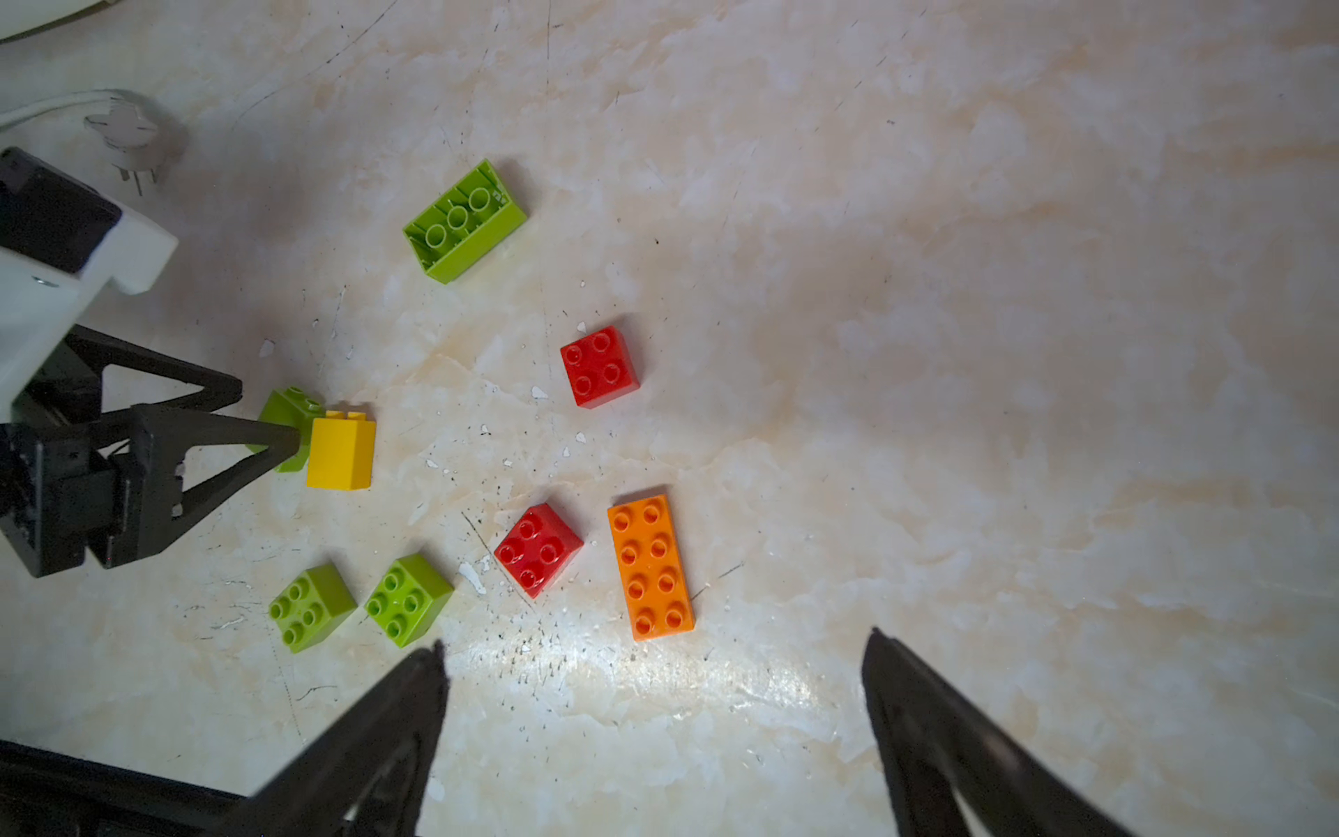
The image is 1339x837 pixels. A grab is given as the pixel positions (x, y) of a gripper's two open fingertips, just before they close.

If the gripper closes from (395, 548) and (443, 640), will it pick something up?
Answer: Yes

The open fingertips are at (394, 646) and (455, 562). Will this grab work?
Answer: Yes

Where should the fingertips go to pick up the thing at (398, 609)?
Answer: [[385, 564], [449, 631]]

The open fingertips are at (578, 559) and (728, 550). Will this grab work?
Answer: No

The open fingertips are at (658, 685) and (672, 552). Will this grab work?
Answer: No

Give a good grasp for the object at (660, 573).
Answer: [[605, 575], [703, 552]]

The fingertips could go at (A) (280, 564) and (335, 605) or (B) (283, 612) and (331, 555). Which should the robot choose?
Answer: B

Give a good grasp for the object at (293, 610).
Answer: [[303, 565], [342, 641]]

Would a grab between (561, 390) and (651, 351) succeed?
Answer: Yes

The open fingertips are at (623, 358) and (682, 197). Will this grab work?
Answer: No

